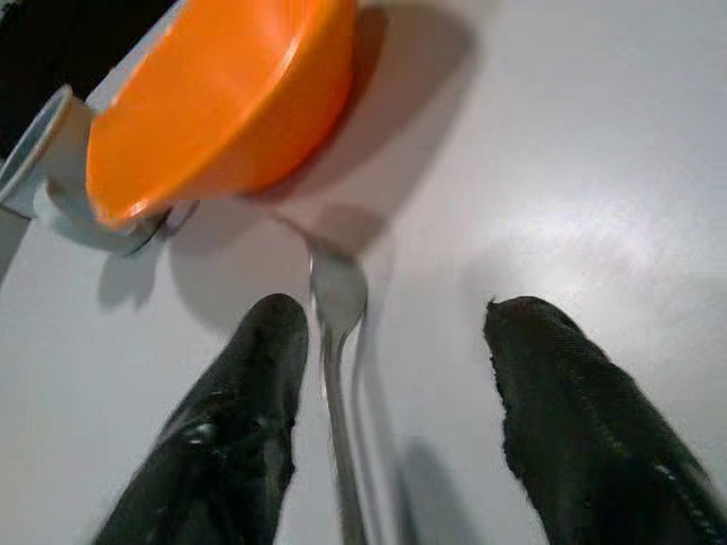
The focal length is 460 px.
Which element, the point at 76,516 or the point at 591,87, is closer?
the point at 591,87

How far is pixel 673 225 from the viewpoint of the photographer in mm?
108

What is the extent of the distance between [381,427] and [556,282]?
0.064 metres

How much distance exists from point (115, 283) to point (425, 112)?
226mm

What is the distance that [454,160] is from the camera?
0.157m

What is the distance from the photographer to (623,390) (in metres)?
0.066

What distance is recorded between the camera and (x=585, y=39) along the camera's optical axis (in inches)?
5.63

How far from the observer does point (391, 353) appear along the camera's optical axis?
142mm

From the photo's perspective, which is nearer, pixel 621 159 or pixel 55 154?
pixel 621 159

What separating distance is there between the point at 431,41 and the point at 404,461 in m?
0.162

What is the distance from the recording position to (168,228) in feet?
0.904

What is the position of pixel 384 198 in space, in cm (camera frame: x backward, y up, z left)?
(-17.2, 2.7, -0.7)

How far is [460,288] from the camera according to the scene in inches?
5.40

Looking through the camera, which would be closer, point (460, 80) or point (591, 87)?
point (591, 87)

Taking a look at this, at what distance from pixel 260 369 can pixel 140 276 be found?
229mm

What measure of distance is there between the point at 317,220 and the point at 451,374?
9.2cm

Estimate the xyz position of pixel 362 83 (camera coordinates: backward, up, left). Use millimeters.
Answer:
(-210, 86, 1)

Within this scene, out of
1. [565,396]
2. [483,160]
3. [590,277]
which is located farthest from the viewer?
[483,160]

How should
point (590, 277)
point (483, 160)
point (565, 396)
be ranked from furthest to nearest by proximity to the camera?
1. point (483, 160)
2. point (590, 277)
3. point (565, 396)

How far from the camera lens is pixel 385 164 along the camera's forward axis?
0.586 ft

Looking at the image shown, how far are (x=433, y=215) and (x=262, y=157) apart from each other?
0.072 m

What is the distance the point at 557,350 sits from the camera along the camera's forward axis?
75 mm

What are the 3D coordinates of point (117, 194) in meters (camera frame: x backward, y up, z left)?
(-0.227, 0.038, 0.124)
